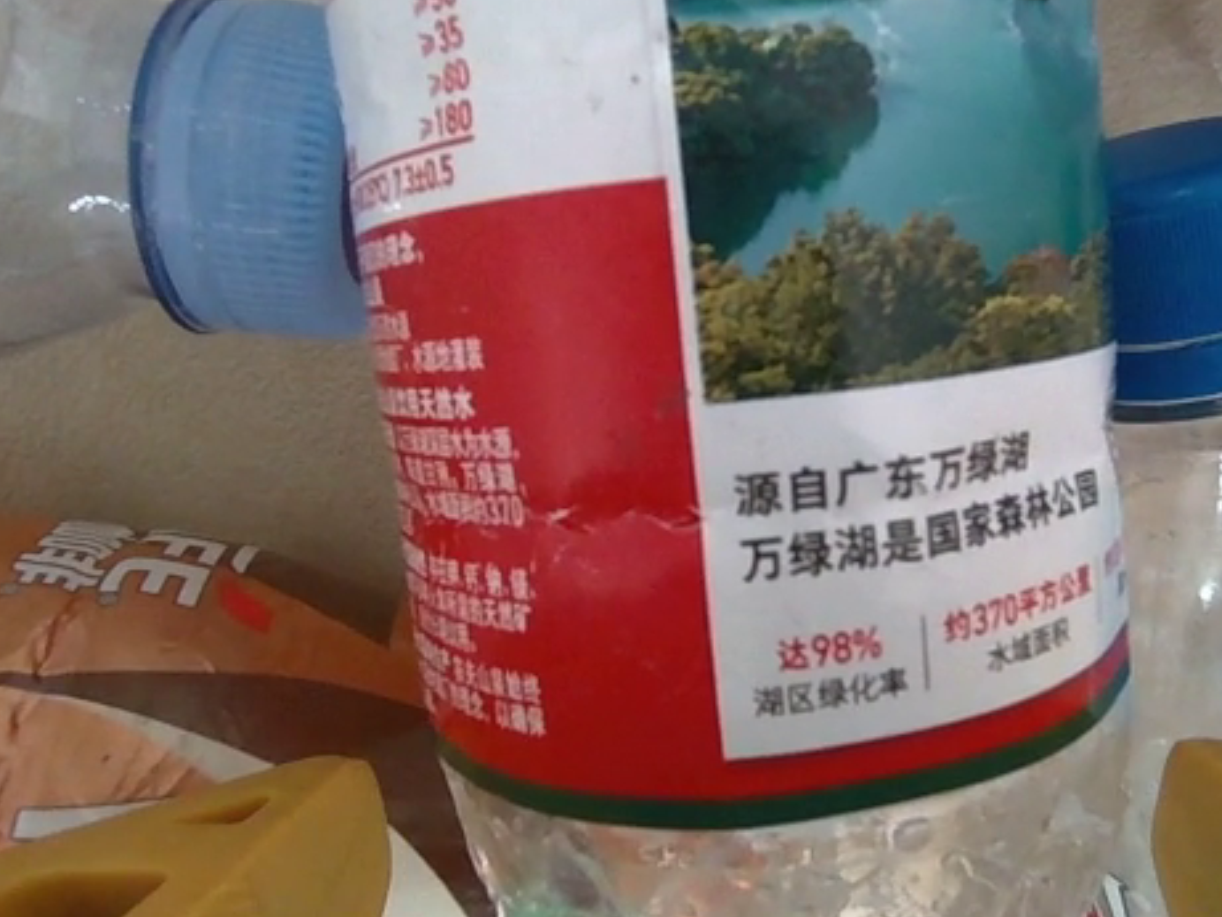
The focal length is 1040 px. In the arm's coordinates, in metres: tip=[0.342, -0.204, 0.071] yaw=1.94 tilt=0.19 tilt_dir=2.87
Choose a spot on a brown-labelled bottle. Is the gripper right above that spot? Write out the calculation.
Brown-labelled bottle: pixel (102, 666)
Going straight down, the gripper lands at: (718, 547)
Error right in the image ≈ -0.062 m
Error up in the image ≈ 0.010 m (measured in the arm's xy plane; from this camera angle, the point appears below the landing spot)
Image right, in the arm's axes = (cos(yaw), sin(yaw)) = (cos(1.94), sin(1.94)) = (-0.361, 0.933)
Image up, in the arm's axes = (-sin(yaw), cos(yaw)) = (-0.933, -0.361)
Move = error right × image right + error up × image up = -0.062 × (-0.361, 0.933) + 0.010 × (-0.933, -0.361) = (0.013, -0.061) m
Target = tip + move = (0.342, -0.204) + (0.013, -0.061) = (0.355, -0.265) m
Length of the move = √(0.013² + (-0.061)²) = 0.062 m
Lined up (within 0.02 m)? 0.062 ≥ 0.02, so no
